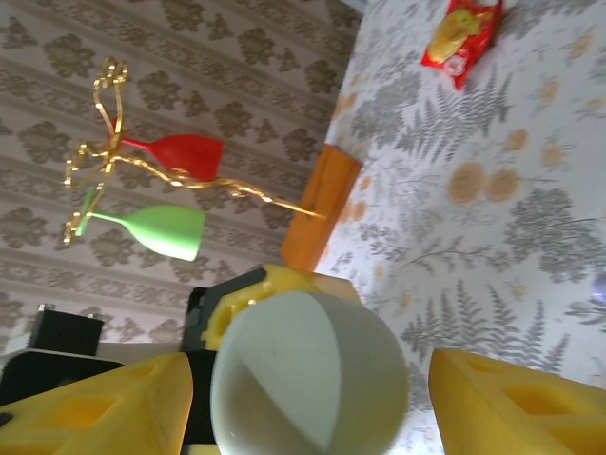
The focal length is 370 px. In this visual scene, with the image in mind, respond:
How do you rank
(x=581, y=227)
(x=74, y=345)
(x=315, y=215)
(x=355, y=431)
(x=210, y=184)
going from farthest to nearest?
(x=315, y=215) > (x=210, y=184) > (x=581, y=227) > (x=74, y=345) > (x=355, y=431)

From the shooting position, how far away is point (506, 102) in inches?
12.91

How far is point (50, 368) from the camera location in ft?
0.404

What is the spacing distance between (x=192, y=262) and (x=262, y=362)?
0.647 metres

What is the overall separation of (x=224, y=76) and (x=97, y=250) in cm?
38.0

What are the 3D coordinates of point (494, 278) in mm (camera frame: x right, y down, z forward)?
(153, 41, 295)

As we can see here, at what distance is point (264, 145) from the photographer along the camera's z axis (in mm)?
719

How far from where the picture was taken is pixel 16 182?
0.582 m

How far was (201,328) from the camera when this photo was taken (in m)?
0.148

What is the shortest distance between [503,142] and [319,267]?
32.1 cm

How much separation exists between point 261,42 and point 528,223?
1.933 ft

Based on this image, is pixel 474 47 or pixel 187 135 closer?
pixel 474 47

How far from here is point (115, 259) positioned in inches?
25.61

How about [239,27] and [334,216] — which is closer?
[334,216]

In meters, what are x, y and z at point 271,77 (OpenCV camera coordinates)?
(-0.060, -0.285, 0.705)

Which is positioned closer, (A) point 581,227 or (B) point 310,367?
(B) point 310,367

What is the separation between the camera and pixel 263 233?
2.440 ft

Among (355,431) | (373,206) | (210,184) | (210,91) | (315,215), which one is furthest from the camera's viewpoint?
(210,91)

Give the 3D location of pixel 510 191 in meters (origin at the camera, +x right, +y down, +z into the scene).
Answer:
(0.170, -0.029, 0.302)

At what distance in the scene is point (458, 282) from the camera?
32.6cm

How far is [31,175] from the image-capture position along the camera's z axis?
0.588 meters

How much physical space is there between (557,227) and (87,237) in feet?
2.164

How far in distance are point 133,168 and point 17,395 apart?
0.583 metres
